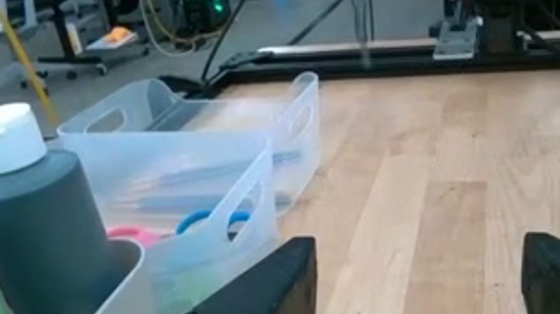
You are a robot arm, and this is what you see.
Is pixel (372, 77) farther from the camera than pixel (141, 145), or is it the other way around?
Answer: Pixel (372, 77)
Is pixel (55, 39) farther from the camera than pixel (313, 150), or is it the other way around?
Answer: Pixel (55, 39)
Is pixel (271, 165) farther from the camera than pixel (469, 137), or is it the other way around?
Answer: Pixel (469, 137)
What's the camera depth reading for pixel (191, 50) in centimetres?
Answer: 452.9 cm
Please estimate how far pixel (372, 77) lies from pixel (313, 150). Report lengths in centimetres.
Answer: 25.0 cm
Distance, pixel (469, 137) to pixel (141, 145) in centimetres?
Answer: 29.4 cm
Kindly provide the distance between pixel (191, 50) and pixel (55, 39). Report lengths in centimetres.
Answer: 94.4 cm
